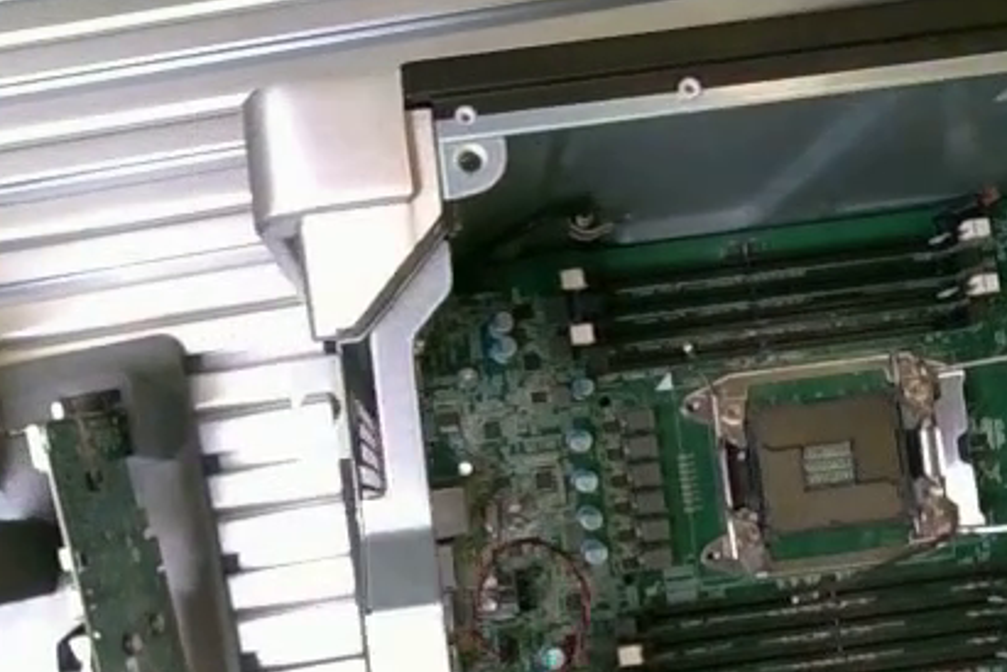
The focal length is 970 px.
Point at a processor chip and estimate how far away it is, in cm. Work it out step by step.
Pixel: (829, 457)
Endpoints: (758, 471), (904, 454)
Size in pixels = sqrt((904 - 758)**2 + (471 - 454)**2) = 147 px
Real size ~ 5.5 cm
Distance from the camera = focal length * real size / size in pixels = 970 * 5.5 / 147 = 36.3 cm
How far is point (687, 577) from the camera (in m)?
0.358
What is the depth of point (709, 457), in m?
0.359
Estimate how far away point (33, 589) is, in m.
0.351
